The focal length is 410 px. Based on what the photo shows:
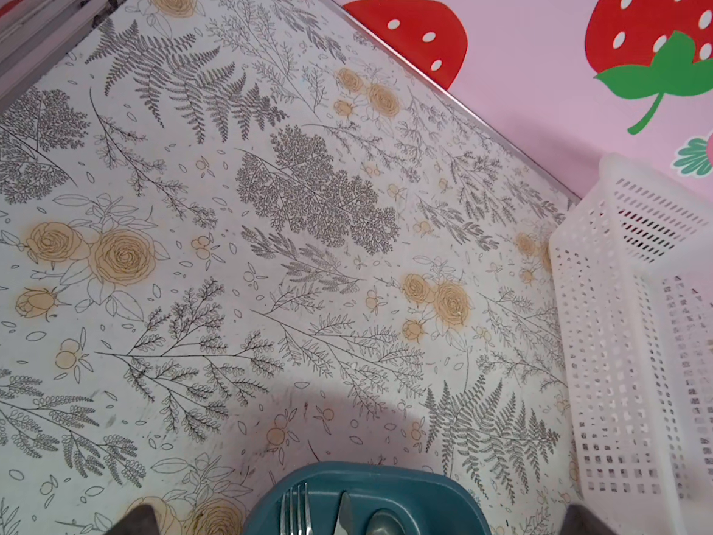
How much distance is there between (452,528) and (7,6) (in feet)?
1.651

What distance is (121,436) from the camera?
0.248 metres

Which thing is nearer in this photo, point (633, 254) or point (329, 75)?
point (329, 75)

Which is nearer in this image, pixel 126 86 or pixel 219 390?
pixel 219 390

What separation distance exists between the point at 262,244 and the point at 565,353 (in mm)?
327

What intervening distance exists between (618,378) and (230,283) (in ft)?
1.091

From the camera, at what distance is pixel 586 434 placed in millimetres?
372

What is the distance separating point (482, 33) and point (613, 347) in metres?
0.350

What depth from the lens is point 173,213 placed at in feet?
1.033

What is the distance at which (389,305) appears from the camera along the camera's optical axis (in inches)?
14.42

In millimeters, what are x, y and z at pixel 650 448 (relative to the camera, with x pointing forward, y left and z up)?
(297, -223, -129)

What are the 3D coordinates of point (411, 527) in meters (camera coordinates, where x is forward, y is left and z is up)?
(0.299, -0.042, -0.185)

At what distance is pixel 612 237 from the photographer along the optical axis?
37.6 cm

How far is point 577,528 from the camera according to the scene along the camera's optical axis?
3.24 inches

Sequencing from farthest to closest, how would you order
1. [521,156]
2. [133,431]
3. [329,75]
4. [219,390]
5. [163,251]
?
[521,156] → [329,75] → [163,251] → [219,390] → [133,431]

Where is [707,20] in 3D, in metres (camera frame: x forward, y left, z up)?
(0.407, -0.342, 0.223)

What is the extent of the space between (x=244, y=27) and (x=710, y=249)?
59.8 centimetres

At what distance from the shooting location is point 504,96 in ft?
1.722

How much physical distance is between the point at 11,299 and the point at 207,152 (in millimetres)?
166

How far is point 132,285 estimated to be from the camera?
11.17 inches

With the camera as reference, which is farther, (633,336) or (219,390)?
(633,336)

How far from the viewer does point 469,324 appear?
15.66 inches

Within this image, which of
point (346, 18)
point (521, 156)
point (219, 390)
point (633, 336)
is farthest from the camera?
point (521, 156)
